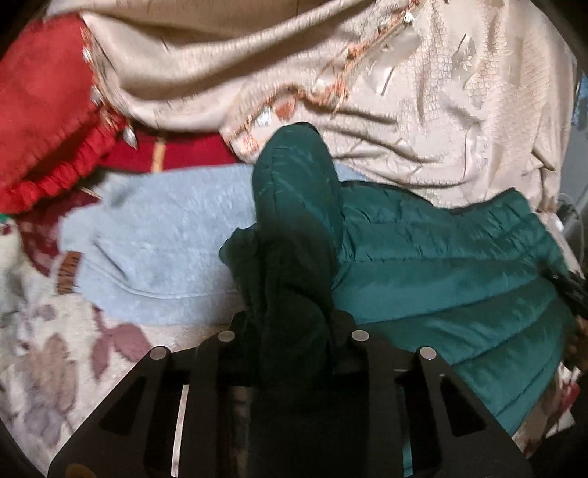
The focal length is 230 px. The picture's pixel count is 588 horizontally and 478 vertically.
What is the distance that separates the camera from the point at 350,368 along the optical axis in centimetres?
6.6

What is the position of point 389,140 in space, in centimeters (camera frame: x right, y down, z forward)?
(13.2, -13.6, 26.3)

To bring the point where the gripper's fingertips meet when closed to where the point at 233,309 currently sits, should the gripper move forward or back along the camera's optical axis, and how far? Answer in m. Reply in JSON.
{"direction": "forward", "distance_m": 0.039}

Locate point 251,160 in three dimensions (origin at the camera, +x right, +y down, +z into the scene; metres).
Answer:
(-0.047, -0.094, 0.247)

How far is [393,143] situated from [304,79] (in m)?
0.145

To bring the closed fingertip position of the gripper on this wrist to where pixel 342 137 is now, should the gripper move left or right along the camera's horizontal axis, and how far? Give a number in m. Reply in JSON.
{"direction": "right", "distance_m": 0.064}

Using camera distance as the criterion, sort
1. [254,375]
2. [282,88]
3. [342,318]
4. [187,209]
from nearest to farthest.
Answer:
[254,375] → [342,318] → [187,209] → [282,88]

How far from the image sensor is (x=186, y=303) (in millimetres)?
161

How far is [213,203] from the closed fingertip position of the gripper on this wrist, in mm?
131

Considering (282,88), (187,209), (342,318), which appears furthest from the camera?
(282,88)

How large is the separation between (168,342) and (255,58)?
318 millimetres

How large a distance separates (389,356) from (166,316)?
0.157m

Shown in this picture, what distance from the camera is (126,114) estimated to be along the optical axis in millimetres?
189

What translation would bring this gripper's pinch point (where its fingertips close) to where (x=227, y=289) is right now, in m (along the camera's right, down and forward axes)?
(-0.052, 0.004, 0.048)

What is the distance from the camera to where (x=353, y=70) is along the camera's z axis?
23.1cm

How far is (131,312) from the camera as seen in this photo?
5.49 inches

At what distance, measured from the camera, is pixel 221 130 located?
0.771ft

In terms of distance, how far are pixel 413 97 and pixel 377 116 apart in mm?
100

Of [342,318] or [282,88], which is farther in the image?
[282,88]

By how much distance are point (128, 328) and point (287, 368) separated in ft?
0.496

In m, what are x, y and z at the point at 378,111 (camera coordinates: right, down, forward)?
(0.113, -0.169, 0.245)

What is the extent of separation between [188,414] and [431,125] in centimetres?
42.5

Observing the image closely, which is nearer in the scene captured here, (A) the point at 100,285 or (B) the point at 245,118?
(A) the point at 100,285

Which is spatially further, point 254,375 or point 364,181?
point 364,181

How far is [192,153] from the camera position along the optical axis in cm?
24.8

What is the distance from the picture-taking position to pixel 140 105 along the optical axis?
193 millimetres

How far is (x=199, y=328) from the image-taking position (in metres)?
0.153
